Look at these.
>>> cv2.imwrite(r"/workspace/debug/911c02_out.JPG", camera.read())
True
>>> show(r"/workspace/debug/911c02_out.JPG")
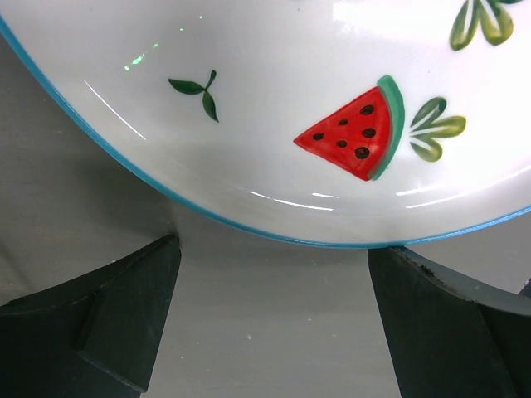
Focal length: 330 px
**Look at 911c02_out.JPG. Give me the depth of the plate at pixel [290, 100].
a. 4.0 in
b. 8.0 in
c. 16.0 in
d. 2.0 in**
a

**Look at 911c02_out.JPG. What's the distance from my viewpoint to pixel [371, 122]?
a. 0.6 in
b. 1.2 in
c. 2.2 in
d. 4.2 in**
d

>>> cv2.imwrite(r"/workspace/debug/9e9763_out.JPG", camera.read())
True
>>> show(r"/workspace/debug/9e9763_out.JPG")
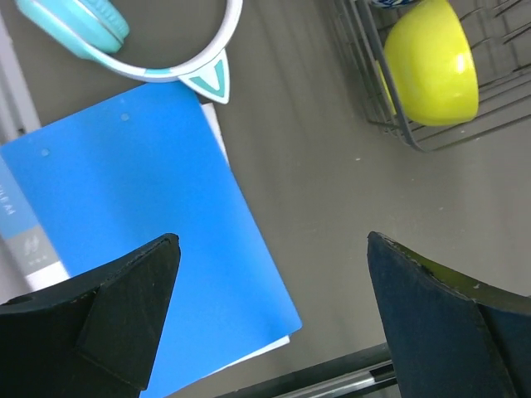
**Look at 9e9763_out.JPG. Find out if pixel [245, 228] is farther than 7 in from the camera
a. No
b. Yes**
b

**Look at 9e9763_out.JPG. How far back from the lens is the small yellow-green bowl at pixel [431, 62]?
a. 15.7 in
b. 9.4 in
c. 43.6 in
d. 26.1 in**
b

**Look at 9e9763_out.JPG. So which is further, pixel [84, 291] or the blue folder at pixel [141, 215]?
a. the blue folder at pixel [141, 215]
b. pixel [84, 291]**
a

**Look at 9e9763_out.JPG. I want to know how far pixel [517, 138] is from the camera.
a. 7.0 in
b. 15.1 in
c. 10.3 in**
b

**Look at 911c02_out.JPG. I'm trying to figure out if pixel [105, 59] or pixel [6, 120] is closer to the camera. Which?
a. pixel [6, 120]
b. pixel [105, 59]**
b

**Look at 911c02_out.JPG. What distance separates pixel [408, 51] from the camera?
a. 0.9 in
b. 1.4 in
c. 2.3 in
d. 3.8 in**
d

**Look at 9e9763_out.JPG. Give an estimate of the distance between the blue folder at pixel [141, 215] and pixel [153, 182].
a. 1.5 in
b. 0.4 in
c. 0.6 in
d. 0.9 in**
a

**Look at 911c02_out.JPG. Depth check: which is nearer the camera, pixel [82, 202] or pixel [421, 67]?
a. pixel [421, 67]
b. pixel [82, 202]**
a

